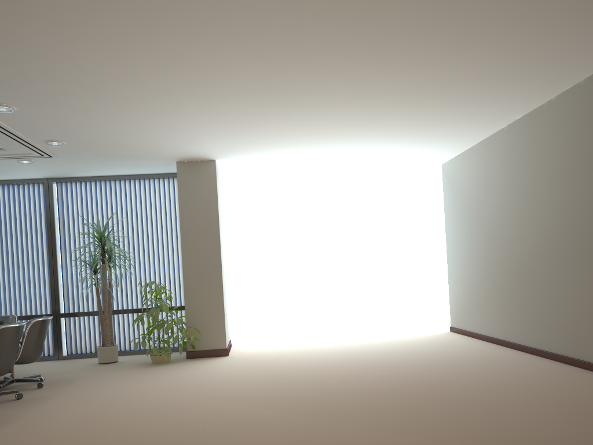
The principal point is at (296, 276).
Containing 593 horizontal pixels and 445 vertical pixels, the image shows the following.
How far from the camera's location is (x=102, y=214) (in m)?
8.73

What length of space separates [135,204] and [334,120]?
417cm

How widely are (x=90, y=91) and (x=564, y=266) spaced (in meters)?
5.34

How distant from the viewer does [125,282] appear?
8.70m

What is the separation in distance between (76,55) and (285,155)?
163 inches

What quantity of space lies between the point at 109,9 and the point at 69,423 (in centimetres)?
337

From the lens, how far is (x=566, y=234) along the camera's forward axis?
573 cm

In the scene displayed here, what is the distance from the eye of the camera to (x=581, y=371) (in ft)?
17.7

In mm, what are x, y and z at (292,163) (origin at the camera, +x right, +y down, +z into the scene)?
(-72, -1879, 8482)

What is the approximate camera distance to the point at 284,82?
16.0ft

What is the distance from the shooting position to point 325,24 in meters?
3.79

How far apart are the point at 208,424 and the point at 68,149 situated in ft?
14.8

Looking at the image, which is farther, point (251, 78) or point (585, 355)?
point (585, 355)

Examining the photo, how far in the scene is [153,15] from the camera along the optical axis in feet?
11.5

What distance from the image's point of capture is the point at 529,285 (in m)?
6.56

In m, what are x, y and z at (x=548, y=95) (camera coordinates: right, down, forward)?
(2.82, -2.03, 5.72)

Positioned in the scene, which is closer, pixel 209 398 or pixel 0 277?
pixel 209 398

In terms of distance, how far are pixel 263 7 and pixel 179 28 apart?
2.18ft

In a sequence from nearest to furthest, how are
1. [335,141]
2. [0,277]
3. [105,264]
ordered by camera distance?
1. [335,141]
2. [105,264]
3. [0,277]

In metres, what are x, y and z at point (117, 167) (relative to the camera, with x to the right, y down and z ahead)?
(-2.81, -1.72, 8.04)

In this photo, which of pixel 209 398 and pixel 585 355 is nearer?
pixel 209 398

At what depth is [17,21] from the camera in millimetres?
3494

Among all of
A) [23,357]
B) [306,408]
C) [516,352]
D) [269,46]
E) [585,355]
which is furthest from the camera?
[516,352]
